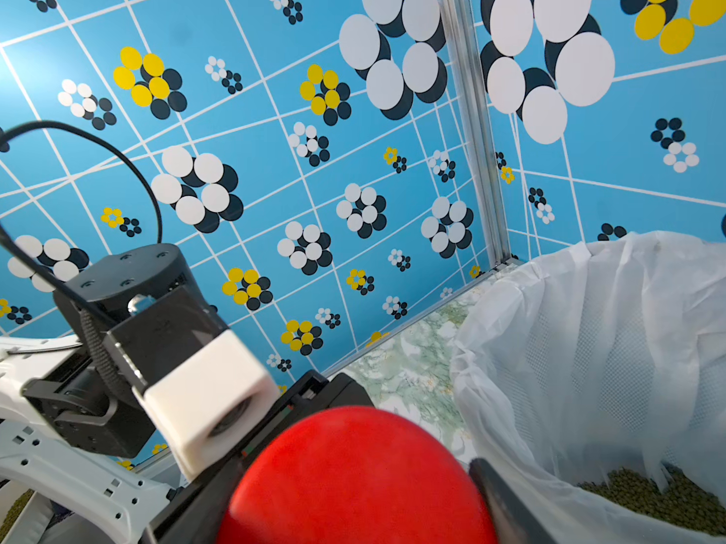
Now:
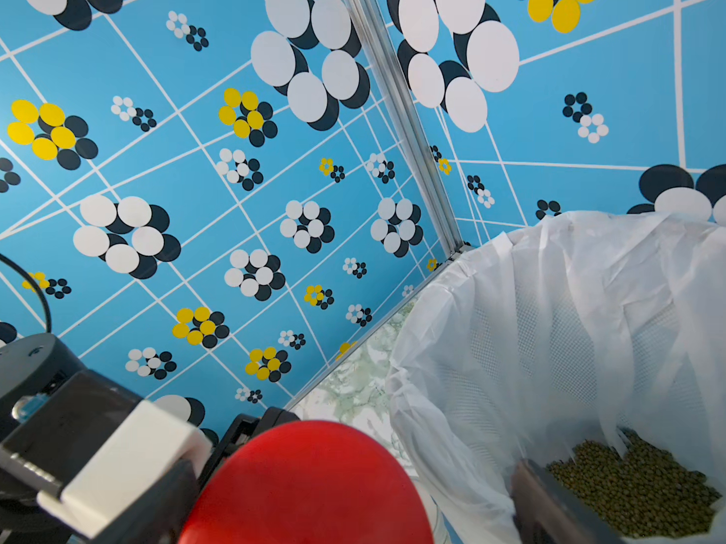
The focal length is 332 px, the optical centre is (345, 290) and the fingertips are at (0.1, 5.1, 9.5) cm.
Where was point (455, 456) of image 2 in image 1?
[518, 441]
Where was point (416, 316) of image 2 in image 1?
[483, 307]
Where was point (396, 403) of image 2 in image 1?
[462, 381]
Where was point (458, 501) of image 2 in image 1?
[528, 475]
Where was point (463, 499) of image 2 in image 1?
[534, 474]
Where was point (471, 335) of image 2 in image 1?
[530, 338]
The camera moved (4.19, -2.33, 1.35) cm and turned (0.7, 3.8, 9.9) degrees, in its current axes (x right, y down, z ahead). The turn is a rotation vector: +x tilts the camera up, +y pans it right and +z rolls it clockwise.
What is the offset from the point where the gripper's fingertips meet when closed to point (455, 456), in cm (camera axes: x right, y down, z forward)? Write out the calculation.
Same point in image 1: (518, 441)
Lens distortion: small
Corrected for the turn = (518, 441) rotated by (-0.7, -3.8, -9.9) degrees = (514, 411)
Parallax in x = 514 - 455 = 59 px
Pixels from centre = 514 - 345 = 169 px
Depth = (focal length · move right - pixels from centre · move ahead) / parallax = (332 · 4.19 - 169 · 1.35) / 59 = (1391.08 - 228.15) / 59 = 1162.93 / 59 = 19.7 cm
Right of the camera ≈ 6.5 cm
Down from the camera ≈ 9.3 cm
Offset = (right, down, depth) - fingertips = (6.5, 9.3, 19.7) - (0.1, 5.1, 9.5) = (6.4, 4.2, 10.2) cm
Between the fingers? no
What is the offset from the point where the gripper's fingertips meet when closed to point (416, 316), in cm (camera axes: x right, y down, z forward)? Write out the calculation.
Same point in image 1: (483, 307)
Lens distortion: small
Corrected for the turn = (483, 307) rotated by (-0.7, -3.8, -9.9) degrees = (459, 289)
Parallax in x = 459 - 416 = 43 px
Pixels from centre = 459 - 345 = 114 px
Depth = (focal length · move right - pixels from centre · move ahead) / parallax = (332 · 4.19 - 114 · 1.35) / 43 = (1391.08 - 153.9) / 43 = 1237.18 / 43 = 28.8 cm
Right of the camera ≈ 6.2 cm
Down from the camera ≈ 2.1 cm
Offset = (right, down, depth) - fingertips = (6.2, 2.1, 28.8) - (0.1, 5.1, 9.5) = (6.1, -3.0, 19.3) cm
Between the fingers? no
